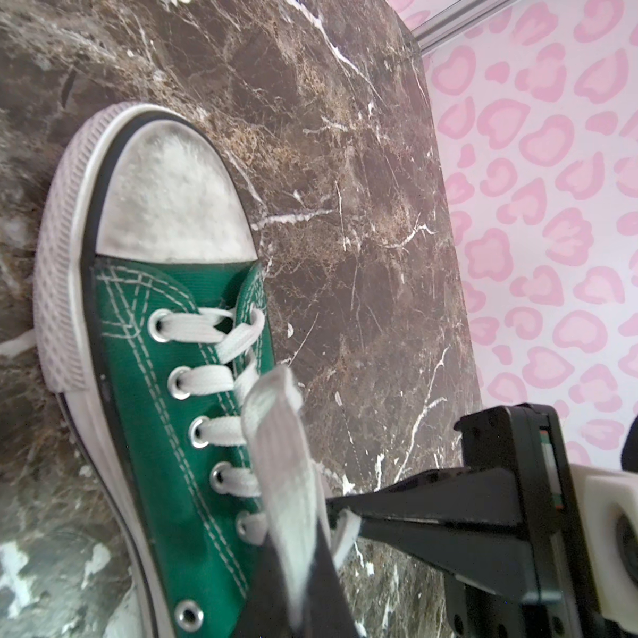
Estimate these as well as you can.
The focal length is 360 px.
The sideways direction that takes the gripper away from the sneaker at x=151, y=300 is right.
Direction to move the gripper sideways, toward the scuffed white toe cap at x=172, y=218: left.
